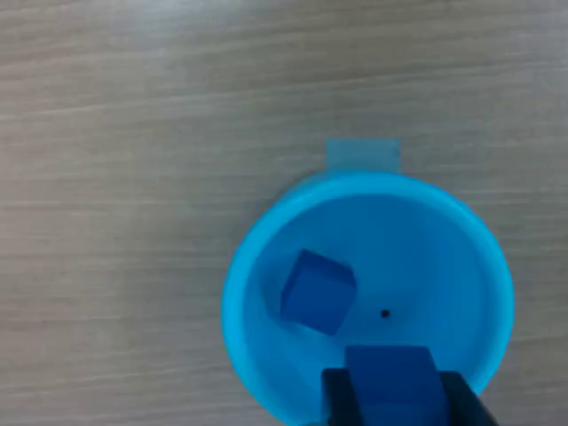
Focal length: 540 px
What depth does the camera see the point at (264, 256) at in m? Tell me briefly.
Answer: Measured from the camera, the point at (264, 256) is 0.246 metres away.
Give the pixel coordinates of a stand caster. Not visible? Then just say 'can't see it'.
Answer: can't see it
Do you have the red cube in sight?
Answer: No
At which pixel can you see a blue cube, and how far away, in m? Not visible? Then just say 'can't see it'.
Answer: (390, 375), 0.150 metres
